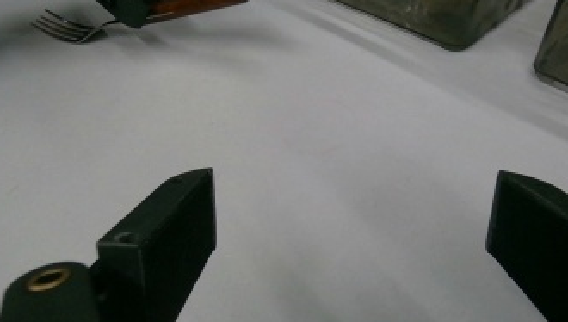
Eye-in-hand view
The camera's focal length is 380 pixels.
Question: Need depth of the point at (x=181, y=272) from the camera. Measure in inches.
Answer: roughly 3.1 in

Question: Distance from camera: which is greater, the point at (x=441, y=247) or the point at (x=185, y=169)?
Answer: the point at (x=185, y=169)

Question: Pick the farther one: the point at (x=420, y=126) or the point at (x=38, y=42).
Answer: the point at (x=38, y=42)

